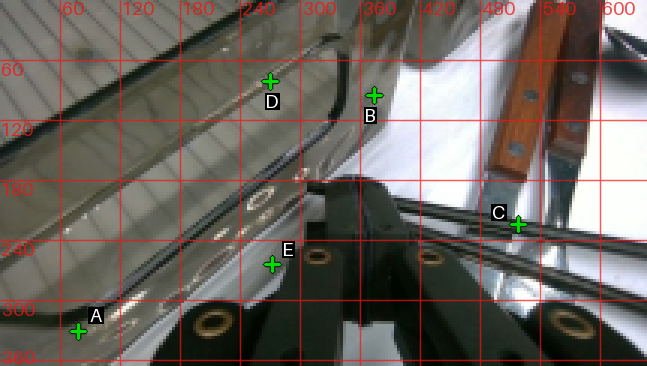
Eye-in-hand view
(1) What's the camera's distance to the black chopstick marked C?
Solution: Looks like 11.2 cm.
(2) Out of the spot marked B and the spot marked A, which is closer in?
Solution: The spot marked A sits closer.
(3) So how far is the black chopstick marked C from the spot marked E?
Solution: Roughly 8.5 cm in a straight line.
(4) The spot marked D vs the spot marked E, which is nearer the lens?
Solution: It looks like the spot marked D is nearer.
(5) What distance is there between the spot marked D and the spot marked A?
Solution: It's about 7.1 cm.
